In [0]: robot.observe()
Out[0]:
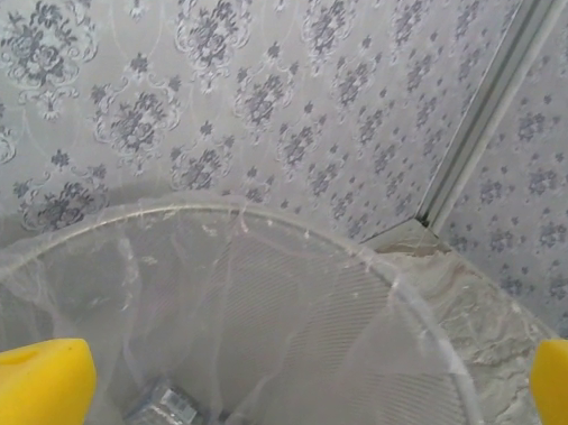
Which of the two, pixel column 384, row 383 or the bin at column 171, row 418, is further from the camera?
The bin at column 171, row 418.
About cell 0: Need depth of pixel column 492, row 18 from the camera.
54.8 cm.
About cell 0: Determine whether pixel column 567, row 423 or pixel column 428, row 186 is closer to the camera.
Pixel column 567, row 423.
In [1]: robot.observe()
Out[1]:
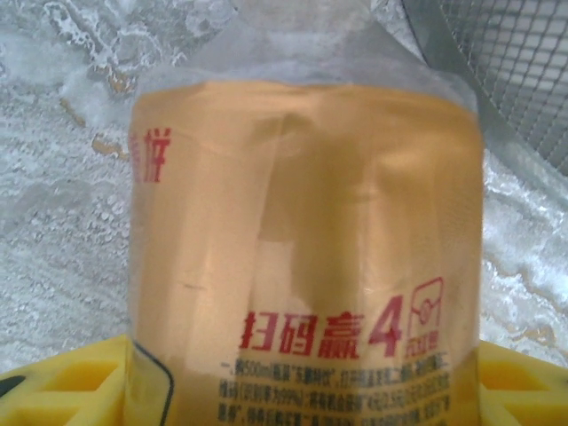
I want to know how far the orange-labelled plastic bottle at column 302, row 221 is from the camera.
5.4 cm.
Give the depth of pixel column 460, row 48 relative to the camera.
9.4 cm.
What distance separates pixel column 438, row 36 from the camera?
9.7 cm.
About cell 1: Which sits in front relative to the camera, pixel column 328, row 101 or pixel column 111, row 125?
Pixel column 328, row 101.
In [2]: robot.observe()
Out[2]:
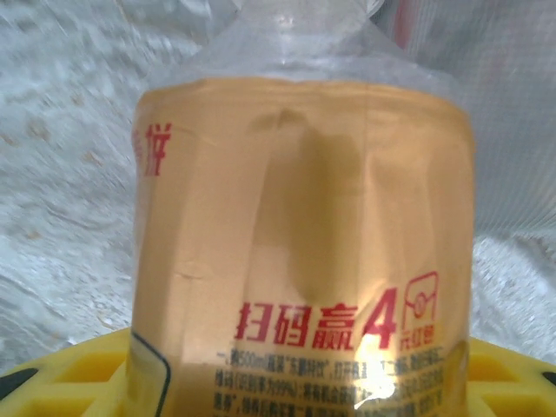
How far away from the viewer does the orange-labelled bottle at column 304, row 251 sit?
5.2 cm.
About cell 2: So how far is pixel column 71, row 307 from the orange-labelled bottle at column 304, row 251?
22.2 cm.
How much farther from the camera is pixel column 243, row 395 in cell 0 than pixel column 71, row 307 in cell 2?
18.8 cm.
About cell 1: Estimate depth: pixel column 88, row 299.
10.5 cm.
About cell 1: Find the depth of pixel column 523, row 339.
11.4 cm.
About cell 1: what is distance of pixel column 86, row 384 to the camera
7.2 cm.
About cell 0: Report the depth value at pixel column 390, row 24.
43.6 cm.
